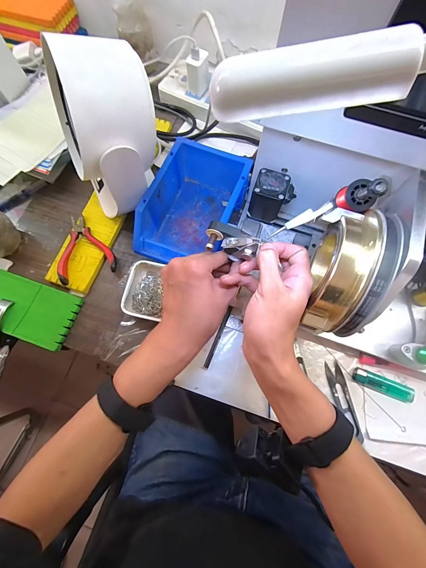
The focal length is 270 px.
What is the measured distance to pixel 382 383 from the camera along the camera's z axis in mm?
362

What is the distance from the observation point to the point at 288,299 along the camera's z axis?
0.769 ft

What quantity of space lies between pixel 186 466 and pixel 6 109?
670mm

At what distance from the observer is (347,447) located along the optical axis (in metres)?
0.233

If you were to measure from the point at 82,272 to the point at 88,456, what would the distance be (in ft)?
0.816

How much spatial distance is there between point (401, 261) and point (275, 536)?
1.368ft

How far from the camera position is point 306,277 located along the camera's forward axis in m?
0.249

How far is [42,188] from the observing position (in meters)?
0.471

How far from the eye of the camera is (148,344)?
0.926 ft

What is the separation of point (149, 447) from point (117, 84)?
0.527 metres

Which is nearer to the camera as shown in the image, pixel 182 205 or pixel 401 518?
pixel 401 518

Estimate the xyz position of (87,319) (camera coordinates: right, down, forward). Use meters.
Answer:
(-0.187, 0.053, 0.397)

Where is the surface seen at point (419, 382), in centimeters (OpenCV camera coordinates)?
(28.5, 13.6, 36.9)

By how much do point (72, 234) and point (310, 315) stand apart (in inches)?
14.40

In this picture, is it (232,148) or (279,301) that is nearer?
(279,301)

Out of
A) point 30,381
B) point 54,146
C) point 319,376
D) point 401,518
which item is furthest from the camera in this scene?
point 30,381

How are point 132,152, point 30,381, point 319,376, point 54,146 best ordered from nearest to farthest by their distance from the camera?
point 132,152
point 319,376
point 54,146
point 30,381

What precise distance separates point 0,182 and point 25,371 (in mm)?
1118

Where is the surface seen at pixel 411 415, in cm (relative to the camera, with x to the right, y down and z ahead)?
(26.7, 17.7, 35.8)

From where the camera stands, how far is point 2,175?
406 millimetres

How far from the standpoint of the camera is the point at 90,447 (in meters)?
0.264

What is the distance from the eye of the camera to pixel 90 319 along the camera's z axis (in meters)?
0.397
